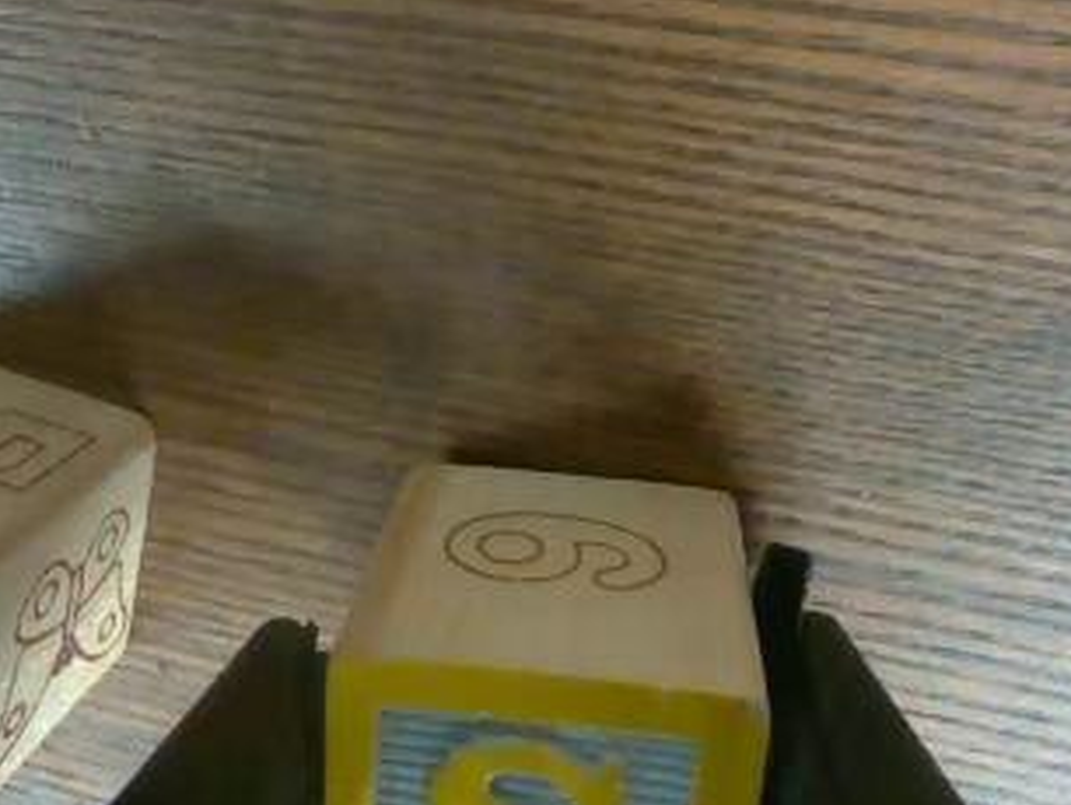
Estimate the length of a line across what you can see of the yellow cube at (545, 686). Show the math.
True size ≈ 2.9 cm
Opposite edges: (330, 686), (761, 686)
Apparent size = 761 - 330 = 431 px
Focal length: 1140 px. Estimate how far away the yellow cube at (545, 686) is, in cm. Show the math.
Distance from the camera = focal length * true size / apparent size = 1140 * 2.9 / 431 = 7.7 cm
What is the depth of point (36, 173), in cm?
11.1
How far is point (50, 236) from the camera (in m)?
0.112
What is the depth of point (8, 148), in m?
0.111
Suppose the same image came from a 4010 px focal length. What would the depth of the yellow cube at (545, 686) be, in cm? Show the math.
Distance from the camera = focal length * true size / apparent size = 4010 * 2.9 / 431 = 27.0 cm
